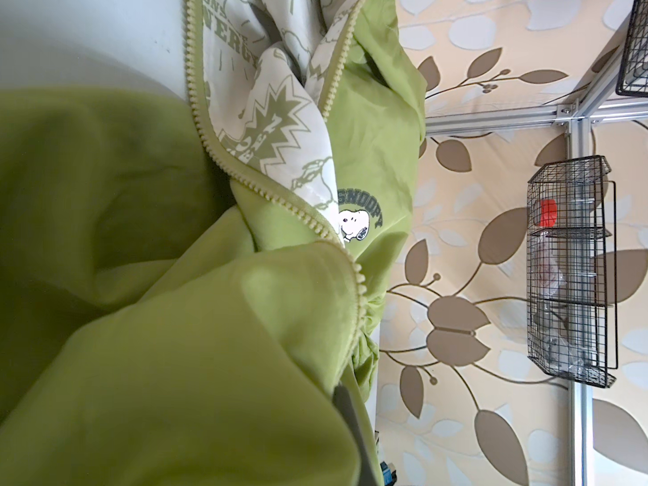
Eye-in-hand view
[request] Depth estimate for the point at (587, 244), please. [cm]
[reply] About 60.6 centimetres.
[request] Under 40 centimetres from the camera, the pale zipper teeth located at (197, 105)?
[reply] Yes.
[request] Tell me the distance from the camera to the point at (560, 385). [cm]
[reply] Roughly 63.5 centimetres from the viewpoint.
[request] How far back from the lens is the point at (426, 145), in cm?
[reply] The point at (426, 145) sits about 78.6 centimetres away.
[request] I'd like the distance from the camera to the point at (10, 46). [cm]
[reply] Roughly 9.9 centimetres from the viewpoint.
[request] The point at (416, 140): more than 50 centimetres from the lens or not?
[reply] No.
